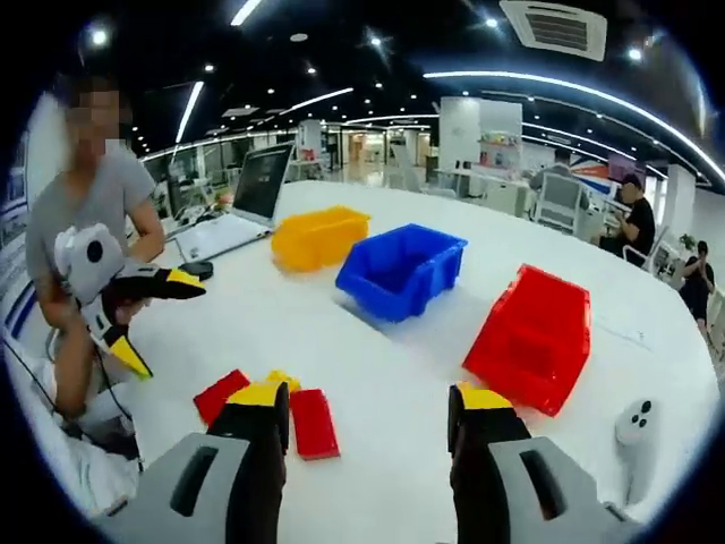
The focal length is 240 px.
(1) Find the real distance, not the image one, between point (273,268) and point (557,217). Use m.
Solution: Best guess: 2.490 m.
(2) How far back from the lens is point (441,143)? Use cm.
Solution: The depth is 460.3 cm.
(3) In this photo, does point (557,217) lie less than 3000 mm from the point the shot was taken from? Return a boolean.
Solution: true
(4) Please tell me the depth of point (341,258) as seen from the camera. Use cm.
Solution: 44.6 cm, roughly.
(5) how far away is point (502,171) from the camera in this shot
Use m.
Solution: Around 3.024 m.
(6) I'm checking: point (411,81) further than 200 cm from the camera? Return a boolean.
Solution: true
